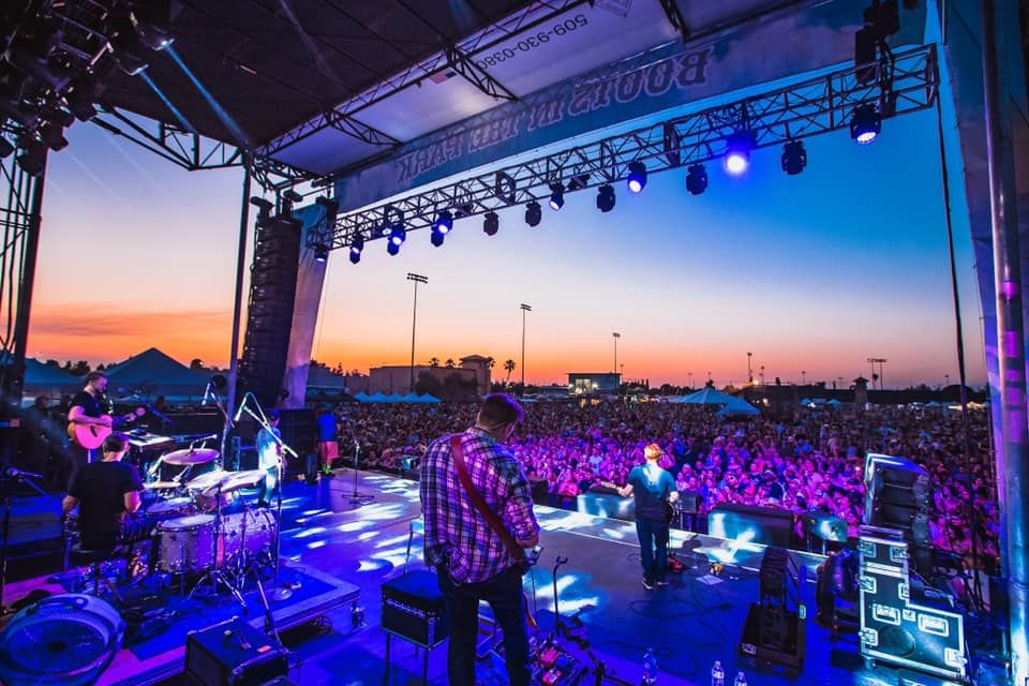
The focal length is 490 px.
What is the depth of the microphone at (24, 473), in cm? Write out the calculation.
Opposite edges: (6, 470), (43, 476)
Real size parallel to the image plane ≈ 27.7 cm
Size in pixels = √((43 − 6)² + (476 − 470)²) = 37 px
Depth = focal length × real size ÷ size in pixels = 490 × 27.7 ÷ 37 = 366.8 cm
